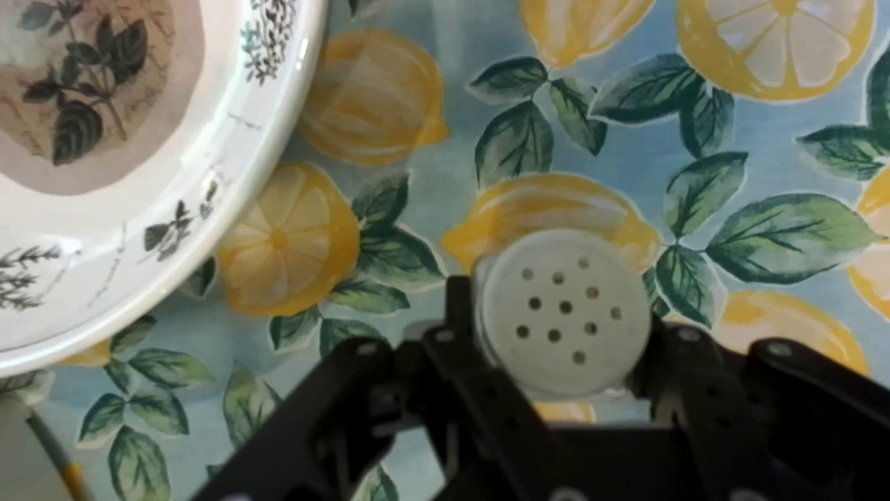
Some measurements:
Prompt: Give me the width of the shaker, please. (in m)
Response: 0.047

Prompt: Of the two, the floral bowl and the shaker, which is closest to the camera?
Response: shaker

